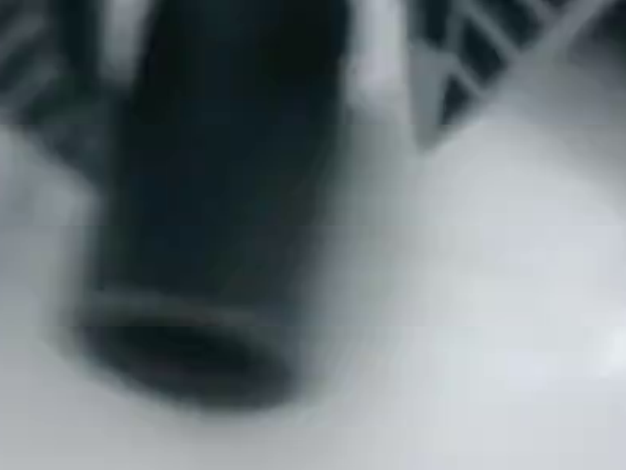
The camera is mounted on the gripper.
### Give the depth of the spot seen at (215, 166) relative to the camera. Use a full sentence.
The spot seen at (215, 166) is at a depth of 8.8 centimetres.

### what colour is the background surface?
it's a pale whitish grey.

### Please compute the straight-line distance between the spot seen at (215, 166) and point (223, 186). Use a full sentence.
The direct distance between the spot seen at (215, 166) and point (223, 186) works out to 0.3 centimetres.

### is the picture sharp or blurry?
very blurry, especially the lower part

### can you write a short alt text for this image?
a blurry close-up of a dark, tube-like object between ribbed gripper fingers, over a pale surface.

